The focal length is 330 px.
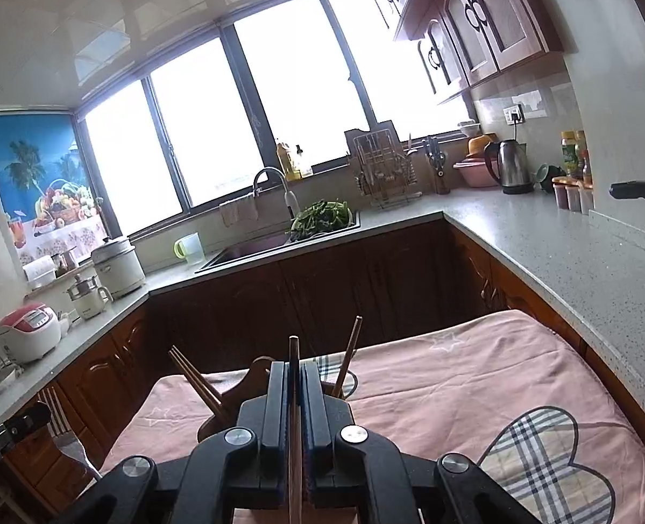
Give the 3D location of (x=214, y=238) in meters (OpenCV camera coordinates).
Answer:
(-0.652, -0.151, 1.948)

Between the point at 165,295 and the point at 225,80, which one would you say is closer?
the point at 165,295

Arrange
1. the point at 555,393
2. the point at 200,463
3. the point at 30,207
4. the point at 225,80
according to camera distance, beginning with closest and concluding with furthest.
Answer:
the point at 200,463 < the point at 555,393 < the point at 30,207 < the point at 225,80

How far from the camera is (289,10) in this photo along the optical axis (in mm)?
1690

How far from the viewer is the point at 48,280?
4.487 feet

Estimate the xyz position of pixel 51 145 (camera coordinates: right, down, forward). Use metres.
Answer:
(-1.852, -0.870, 1.630)

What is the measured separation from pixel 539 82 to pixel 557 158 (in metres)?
0.319

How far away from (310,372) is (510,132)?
1760 millimetres

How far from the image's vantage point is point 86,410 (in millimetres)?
921

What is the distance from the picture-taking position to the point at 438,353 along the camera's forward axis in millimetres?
522

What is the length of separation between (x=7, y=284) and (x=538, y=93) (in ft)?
8.461

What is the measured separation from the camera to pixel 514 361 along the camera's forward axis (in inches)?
16.98

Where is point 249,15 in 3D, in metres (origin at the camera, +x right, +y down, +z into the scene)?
(-0.419, -1.610, 1.669)

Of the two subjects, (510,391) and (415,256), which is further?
(415,256)

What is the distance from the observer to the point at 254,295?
143.9 centimetres

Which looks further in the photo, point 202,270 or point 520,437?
point 202,270

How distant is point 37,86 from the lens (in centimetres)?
128.1

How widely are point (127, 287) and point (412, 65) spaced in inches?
81.62

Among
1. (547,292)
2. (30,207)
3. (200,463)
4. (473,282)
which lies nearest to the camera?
(200,463)

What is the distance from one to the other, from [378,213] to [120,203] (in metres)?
1.908

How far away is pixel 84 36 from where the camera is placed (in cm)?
113.3

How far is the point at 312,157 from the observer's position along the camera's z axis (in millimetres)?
1954

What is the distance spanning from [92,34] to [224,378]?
6.308 ft
